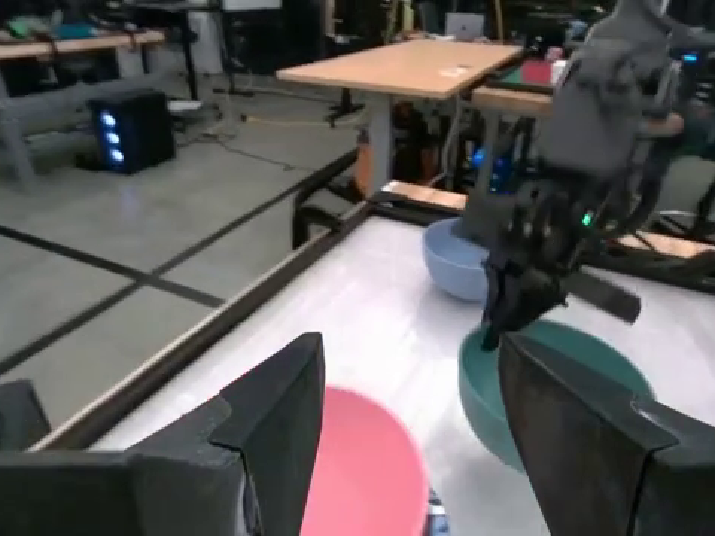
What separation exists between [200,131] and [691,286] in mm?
4106

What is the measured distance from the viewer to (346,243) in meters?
0.82

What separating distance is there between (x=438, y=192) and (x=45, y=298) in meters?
1.87

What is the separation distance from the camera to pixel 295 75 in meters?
2.13

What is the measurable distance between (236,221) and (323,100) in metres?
2.93

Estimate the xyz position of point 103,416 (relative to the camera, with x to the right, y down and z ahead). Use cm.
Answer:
(-24.6, 14.4, 46.7)

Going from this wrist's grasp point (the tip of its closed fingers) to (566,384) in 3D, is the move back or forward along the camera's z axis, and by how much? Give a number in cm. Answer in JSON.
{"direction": "back", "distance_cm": 3.3}

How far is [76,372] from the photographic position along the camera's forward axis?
66.31 inches

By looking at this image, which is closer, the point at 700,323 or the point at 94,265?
the point at 700,323

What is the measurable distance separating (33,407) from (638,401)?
1042mm

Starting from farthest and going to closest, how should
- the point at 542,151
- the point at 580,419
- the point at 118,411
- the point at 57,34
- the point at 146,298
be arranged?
the point at 57,34 > the point at 146,298 > the point at 118,411 > the point at 542,151 > the point at 580,419

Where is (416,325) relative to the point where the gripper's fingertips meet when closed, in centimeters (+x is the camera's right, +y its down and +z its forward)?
(6.5, 5.5, 52.4)

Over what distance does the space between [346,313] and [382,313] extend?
1.90 inches

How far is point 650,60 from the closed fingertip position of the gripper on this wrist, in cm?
34.7

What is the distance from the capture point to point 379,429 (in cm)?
26.3

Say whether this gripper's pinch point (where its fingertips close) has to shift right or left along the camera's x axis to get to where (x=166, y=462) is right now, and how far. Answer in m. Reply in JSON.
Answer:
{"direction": "left", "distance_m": 0.029}

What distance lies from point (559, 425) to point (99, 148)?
3.74 metres

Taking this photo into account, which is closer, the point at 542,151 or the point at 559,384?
the point at 559,384

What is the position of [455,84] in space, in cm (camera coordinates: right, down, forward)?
(40.5, -76.2, 199.4)

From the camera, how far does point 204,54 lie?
4.80 m

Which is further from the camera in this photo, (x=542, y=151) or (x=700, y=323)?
(x=700, y=323)

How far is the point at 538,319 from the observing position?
0.43 m

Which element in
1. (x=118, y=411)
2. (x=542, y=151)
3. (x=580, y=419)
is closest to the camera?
(x=580, y=419)

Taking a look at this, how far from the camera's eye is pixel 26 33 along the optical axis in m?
2.86

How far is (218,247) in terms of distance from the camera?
2496 mm

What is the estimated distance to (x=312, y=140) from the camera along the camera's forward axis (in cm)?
413.7

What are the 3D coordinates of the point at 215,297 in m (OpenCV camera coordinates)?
(-0.617, 0.126, 2.106)
